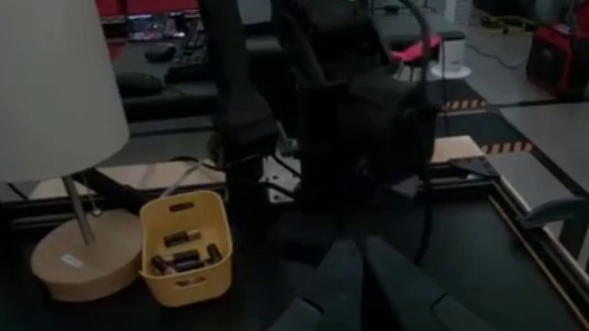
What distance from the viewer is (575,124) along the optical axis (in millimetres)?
2741

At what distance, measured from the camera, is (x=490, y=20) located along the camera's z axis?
186.68 inches

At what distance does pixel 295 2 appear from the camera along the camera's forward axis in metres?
0.353

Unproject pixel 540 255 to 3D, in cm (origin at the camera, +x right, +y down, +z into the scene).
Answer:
(30.7, 11.3, 55.3)

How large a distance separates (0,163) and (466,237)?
0.543 metres

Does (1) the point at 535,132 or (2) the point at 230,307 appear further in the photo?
(1) the point at 535,132

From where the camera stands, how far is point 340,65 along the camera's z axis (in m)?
0.362

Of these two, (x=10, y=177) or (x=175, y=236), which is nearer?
(x=10, y=177)

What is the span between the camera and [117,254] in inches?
22.01

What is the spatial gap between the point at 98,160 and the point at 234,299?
21.6cm

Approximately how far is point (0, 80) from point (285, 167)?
375 mm

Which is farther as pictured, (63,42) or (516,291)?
(516,291)

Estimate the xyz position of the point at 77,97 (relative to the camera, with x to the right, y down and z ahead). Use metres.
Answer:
(-0.208, -0.065, 0.442)

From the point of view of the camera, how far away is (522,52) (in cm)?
400.1

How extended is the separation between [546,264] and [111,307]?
52.1cm

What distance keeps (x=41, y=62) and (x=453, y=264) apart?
49.7 cm

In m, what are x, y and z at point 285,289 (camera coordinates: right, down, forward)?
(-0.011, 0.148, 0.537)

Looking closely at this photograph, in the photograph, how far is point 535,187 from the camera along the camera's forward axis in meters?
2.176

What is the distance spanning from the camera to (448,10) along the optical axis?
355.0cm

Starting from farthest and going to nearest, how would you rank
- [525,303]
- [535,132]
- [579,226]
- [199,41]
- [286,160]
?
[535,132]
[199,41]
[286,160]
[579,226]
[525,303]

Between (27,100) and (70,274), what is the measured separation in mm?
218

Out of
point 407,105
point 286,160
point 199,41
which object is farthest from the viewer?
point 199,41

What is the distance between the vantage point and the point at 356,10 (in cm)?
36.4
